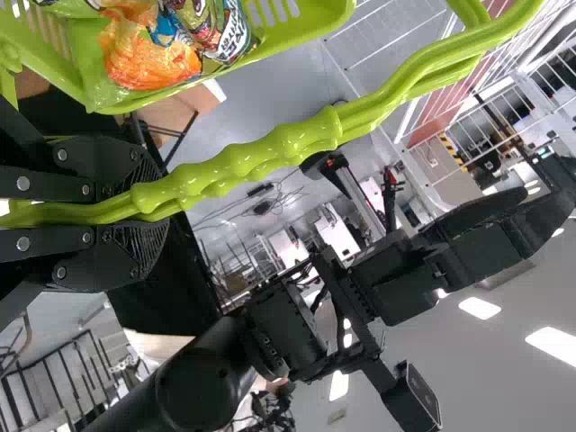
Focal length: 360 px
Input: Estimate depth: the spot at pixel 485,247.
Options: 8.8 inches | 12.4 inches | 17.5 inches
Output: 8.8 inches
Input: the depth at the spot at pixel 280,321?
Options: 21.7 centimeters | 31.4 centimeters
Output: 31.4 centimeters
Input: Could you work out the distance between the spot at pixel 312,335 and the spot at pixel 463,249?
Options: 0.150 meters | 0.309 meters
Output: 0.150 meters
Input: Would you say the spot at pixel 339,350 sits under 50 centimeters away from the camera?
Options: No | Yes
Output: Yes
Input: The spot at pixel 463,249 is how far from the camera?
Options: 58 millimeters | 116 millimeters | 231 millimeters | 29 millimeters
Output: 231 millimeters
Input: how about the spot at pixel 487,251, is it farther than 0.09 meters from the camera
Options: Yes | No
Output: Yes
